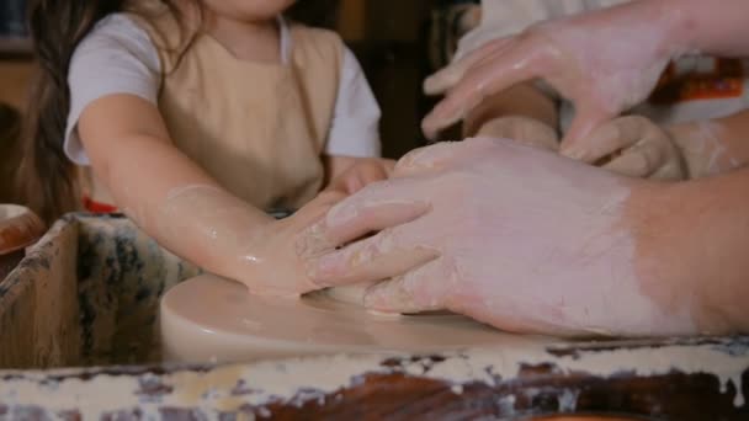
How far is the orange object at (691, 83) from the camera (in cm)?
115.4
